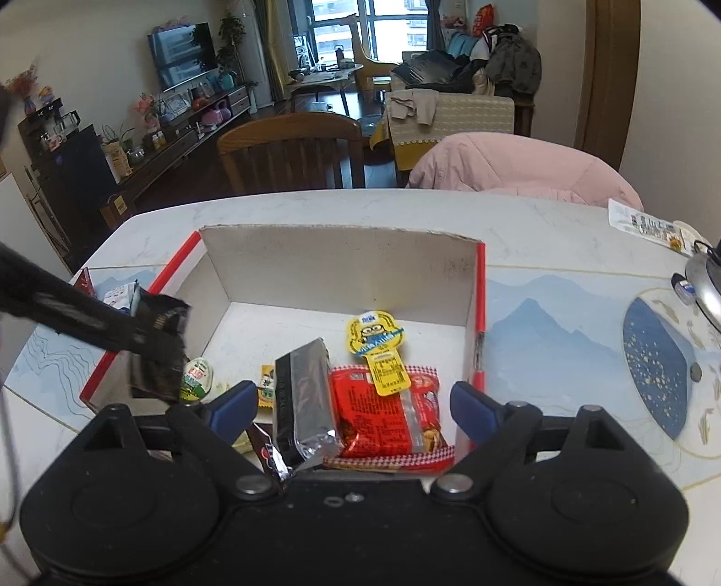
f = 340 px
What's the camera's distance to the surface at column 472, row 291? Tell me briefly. About 0.9 feet.
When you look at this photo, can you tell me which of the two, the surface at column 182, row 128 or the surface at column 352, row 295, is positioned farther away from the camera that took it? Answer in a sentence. It would be the surface at column 182, row 128.
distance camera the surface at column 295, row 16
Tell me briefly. About 11.4 feet from the camera.
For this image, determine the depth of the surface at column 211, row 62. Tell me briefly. Somewhere near 10.5 feet.
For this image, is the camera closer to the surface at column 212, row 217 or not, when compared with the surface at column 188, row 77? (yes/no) yes
